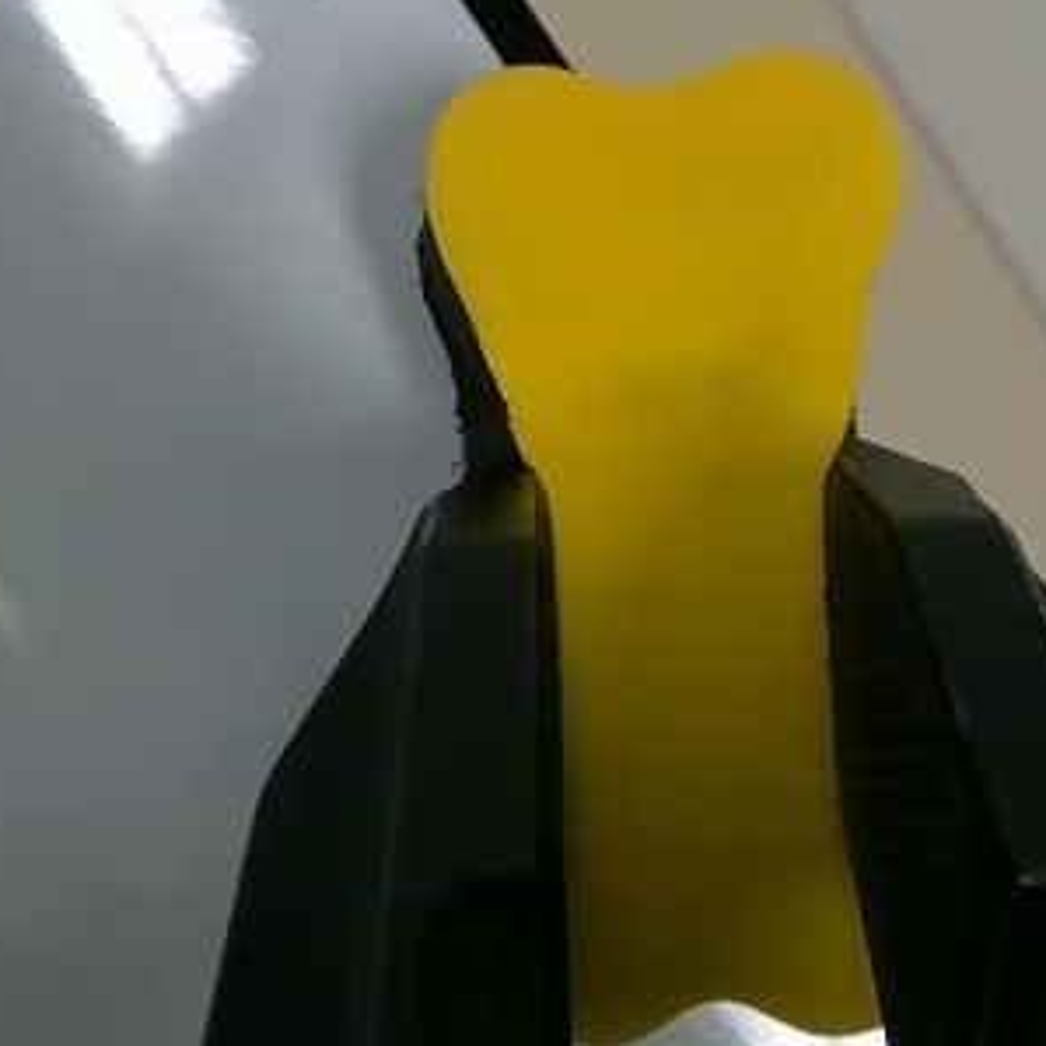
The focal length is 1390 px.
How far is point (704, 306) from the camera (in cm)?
9.7
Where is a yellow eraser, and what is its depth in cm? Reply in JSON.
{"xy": [669, 550], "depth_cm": 9.1}
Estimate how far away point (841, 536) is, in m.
0.089
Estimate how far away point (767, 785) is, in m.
0.088
